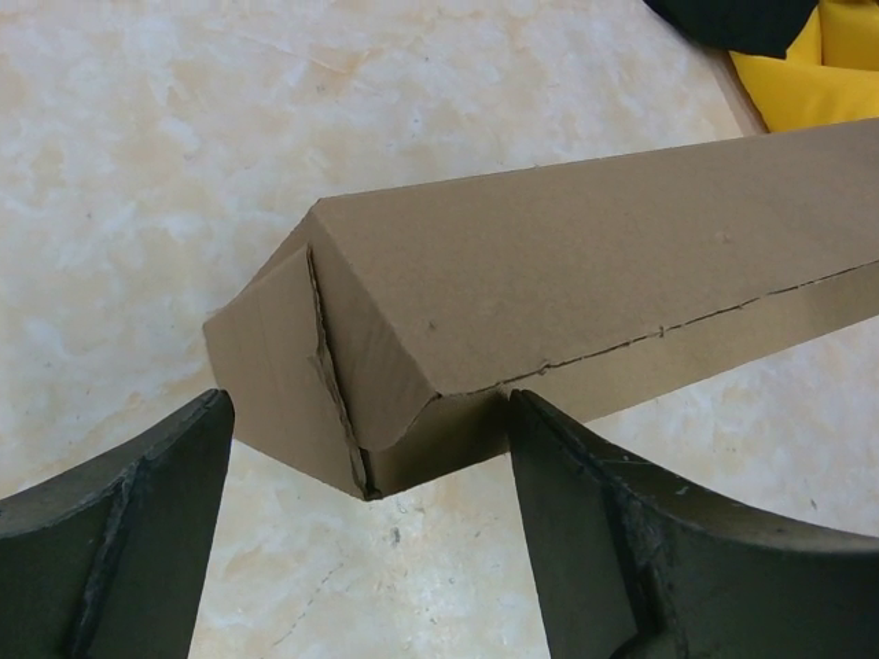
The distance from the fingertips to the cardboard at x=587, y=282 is 0.061 metres.
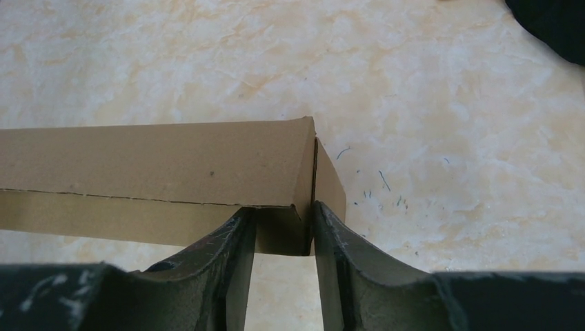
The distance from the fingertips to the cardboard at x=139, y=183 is 0.075 metres.
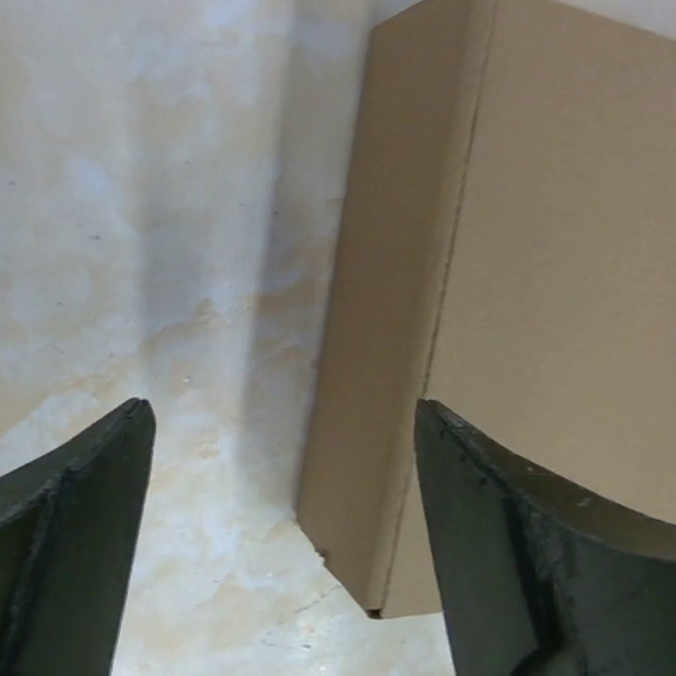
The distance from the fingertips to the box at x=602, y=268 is 0.110 metres.
